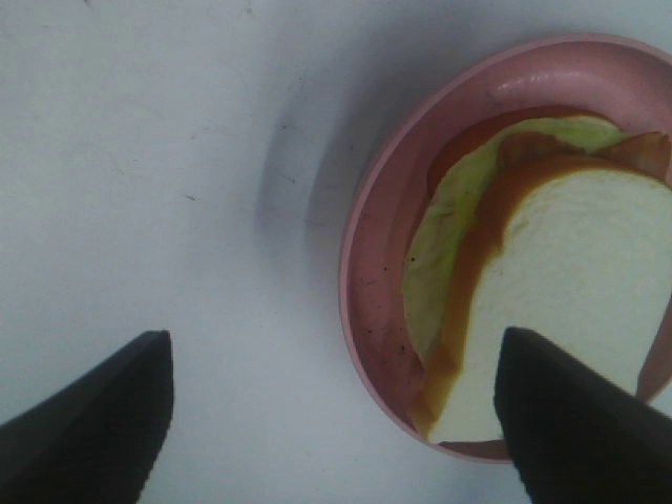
Depth of pixel <319, 403> from the viewer, in centimeters? Spell it out. Twenty-seven centimetres.
Given 10 centimetres, is pixel <617, 218> nearer the camera than that? No.
Work out how far pixel <405, 139> is from the camera's viewpoint. I need it in centimeters. Spell it out. Twenty-three centimetres.
Give the depth of pixel <381, 164> relative to the camera. I need it in centimeters. Spell it out. Twenty-one centimetres.
Distance of pixel <381, 164> relative to pixel <405, 139>, in centimeters? Spell it out. Three centimetres.
Quick sanity check: pixel <132, 92> more than 10 centimetres out from the camera? Yes.
camera to pixel <488, 281> distance pls
I need it in centimeters. Spell it out. Twenty-two centimetres.
So how far away from us is pixel <167, 71> in this picture, in centimeters? Spell it out. Twenty-one centimetres.
